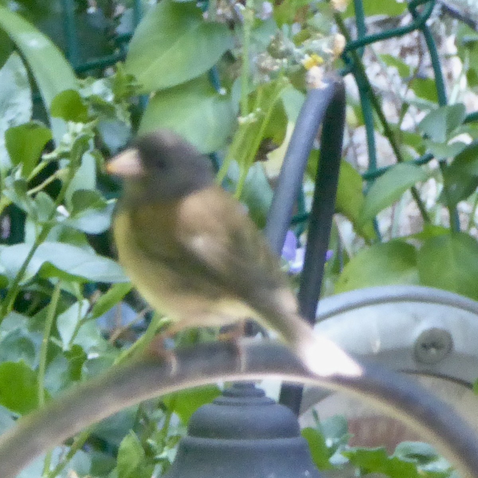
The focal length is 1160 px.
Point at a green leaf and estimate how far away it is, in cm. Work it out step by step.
Pixel: (191, 114)
Opposite edges: (146, 106), (234, 122)
Size in pixels = sqrt((234 - 146)^2 + (122 - 106)^2) = 89 px
Real size ≈ 5.4 cm
Distance from the camera = focal length * real size / size in pixels = 1160 * 5.4 / 89 = 70.4 cm
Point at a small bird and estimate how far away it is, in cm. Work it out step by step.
Pixel: (196, 243)
Opposite edges: (120, 153), (303, 356)
Size in pixels = sqrt((303 - 120)^2 + (356 - 153)^2) = 273 px
Real size ≈ 11.8 cm
Distance from the camera = focal length * real size / size in pixels = 1160 * 11.8 / 273 = 50.1 cm
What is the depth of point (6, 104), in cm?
60.4
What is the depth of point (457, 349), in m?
0.621
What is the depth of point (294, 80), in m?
0.553
